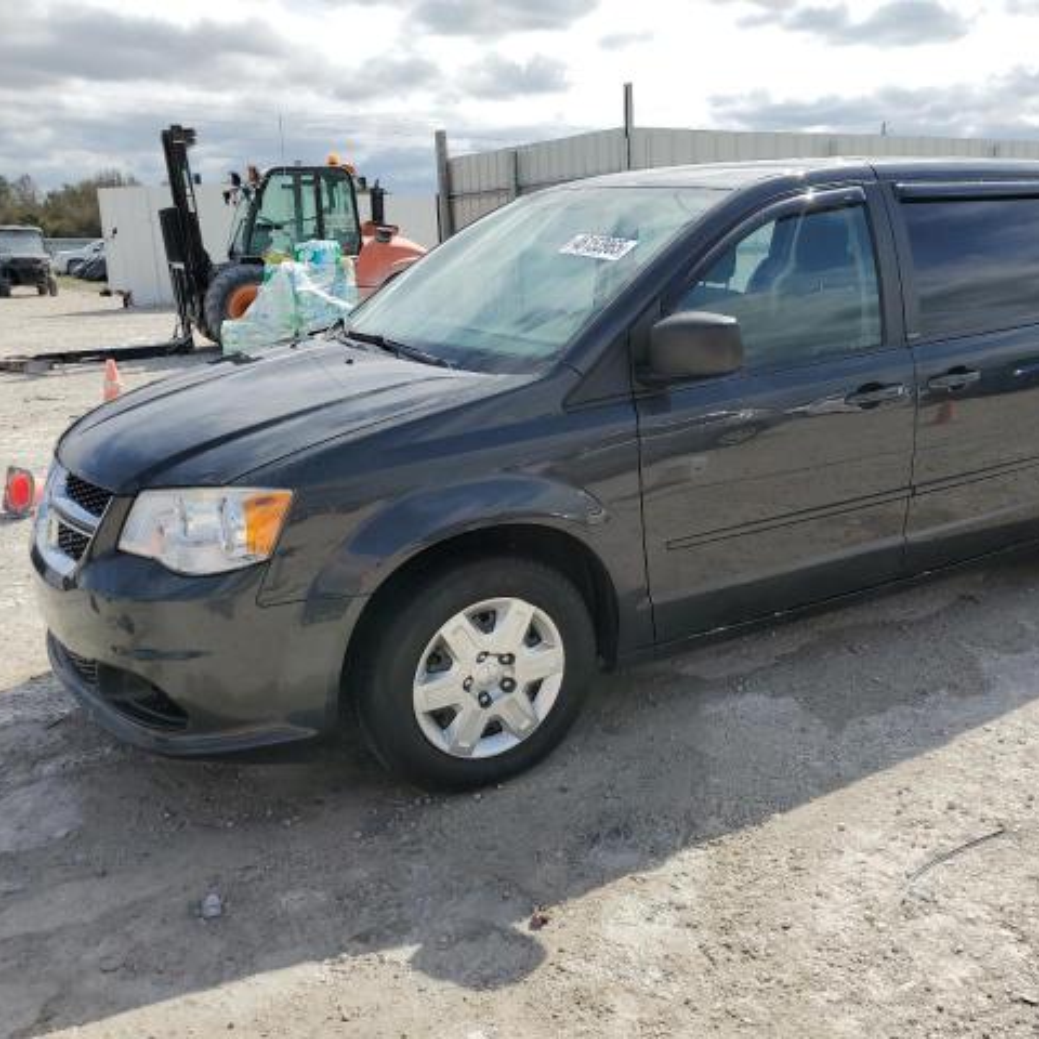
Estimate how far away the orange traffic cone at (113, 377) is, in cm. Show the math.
Opposite edges: (112, 358), (112, 399)
Real span ≈ 28.8 cm
Apparent span = 399 − 358 = 41 px
Focal length ≈ 1100 px
Depth = focal length × real span / apparent span = 1100 × 28.8 / 41 = 772.7 cm
